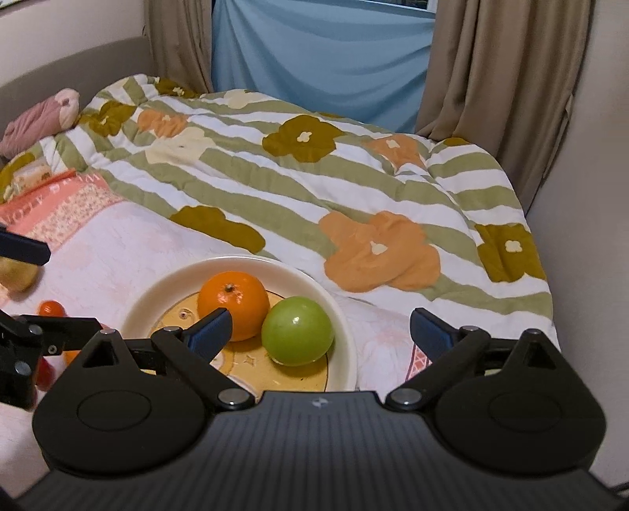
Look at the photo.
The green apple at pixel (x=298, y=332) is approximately 5.4 cm in width.
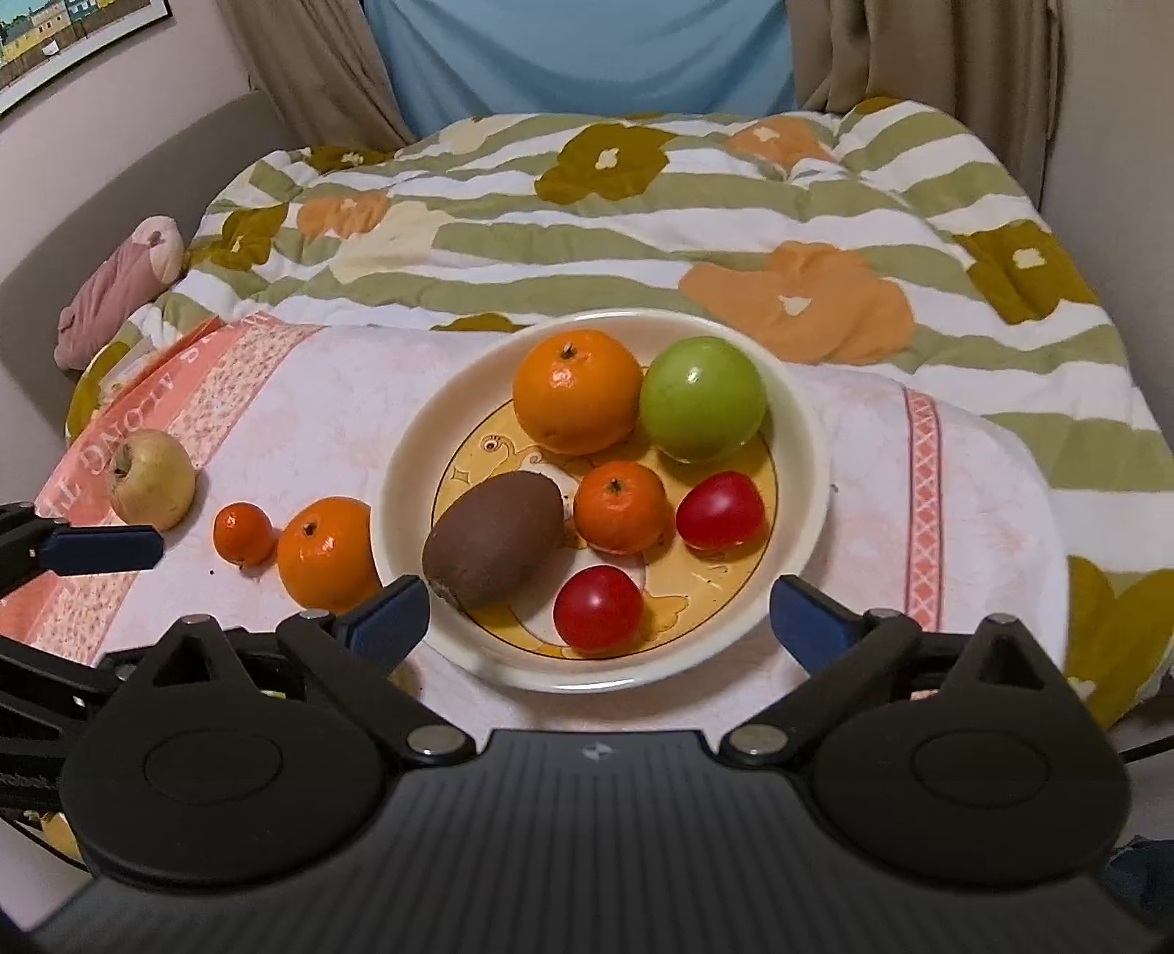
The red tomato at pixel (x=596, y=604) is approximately 3.3 cm in width.
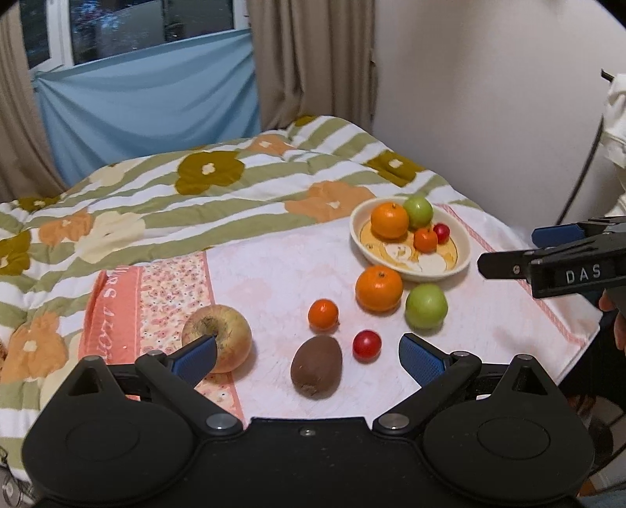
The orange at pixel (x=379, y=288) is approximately 5.8 cm in width.
